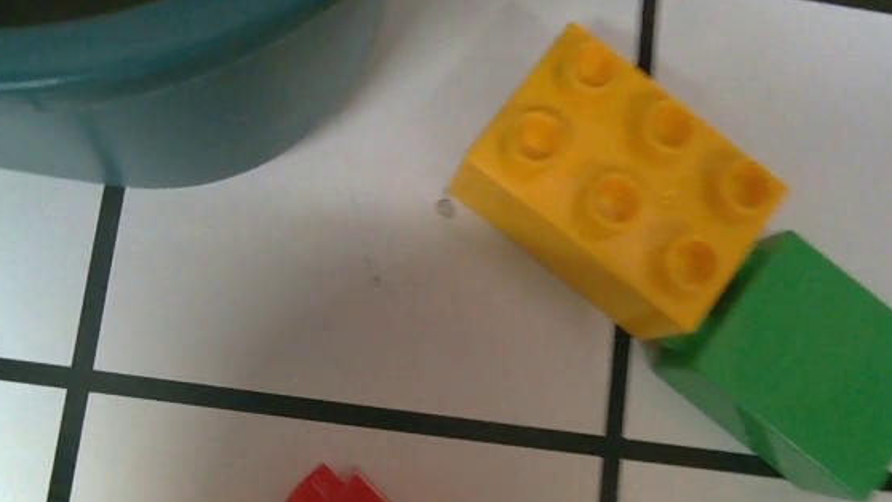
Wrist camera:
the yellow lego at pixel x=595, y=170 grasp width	1.9 inches
